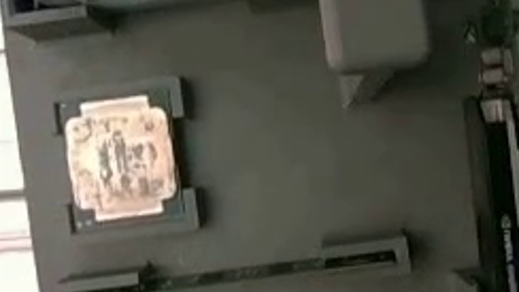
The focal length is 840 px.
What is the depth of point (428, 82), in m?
0.360
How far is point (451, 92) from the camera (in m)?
0.361
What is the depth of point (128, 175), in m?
0.347
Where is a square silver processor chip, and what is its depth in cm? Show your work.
Position in the image: (118, 139)
Edge pixels: (112, 99), (129, 215)
Span in the image = sqrt((129 - 112)^2 + (215 - 99)^2) = 117 px
Real span ≈ 4.9 cm
Depth = focal length * real span / span in the image = 840 * 4.9 / 117 = 35.2 cm
